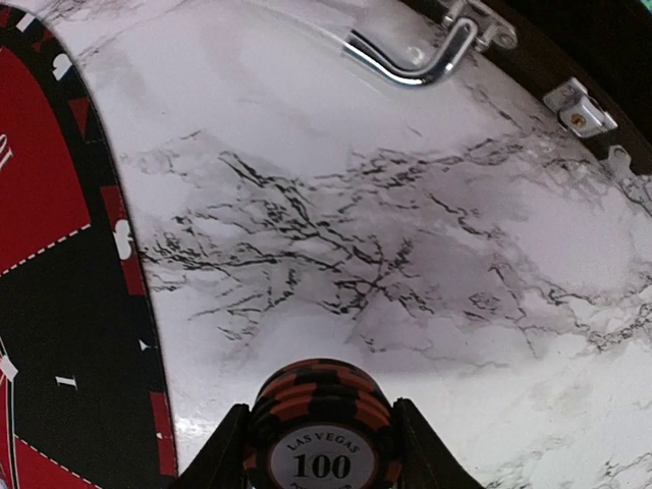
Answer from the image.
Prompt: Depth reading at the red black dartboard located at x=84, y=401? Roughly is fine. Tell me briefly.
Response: Depth: 0.13 metres.

